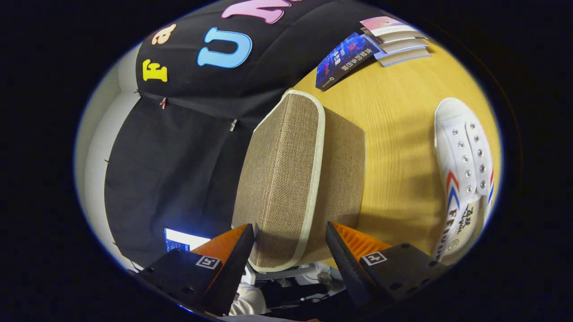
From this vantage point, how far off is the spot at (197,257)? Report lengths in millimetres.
Close to 61 mm.

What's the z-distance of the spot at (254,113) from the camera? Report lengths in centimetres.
108.7 cm or so.

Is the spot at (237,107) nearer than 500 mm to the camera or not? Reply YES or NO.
NO

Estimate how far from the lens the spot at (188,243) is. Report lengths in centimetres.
About 64.5 cm from the camera.

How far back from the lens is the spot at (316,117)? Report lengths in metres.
Somewhere near 0.187 m.

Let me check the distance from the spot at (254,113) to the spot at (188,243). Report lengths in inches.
It comes to 47.8 in.

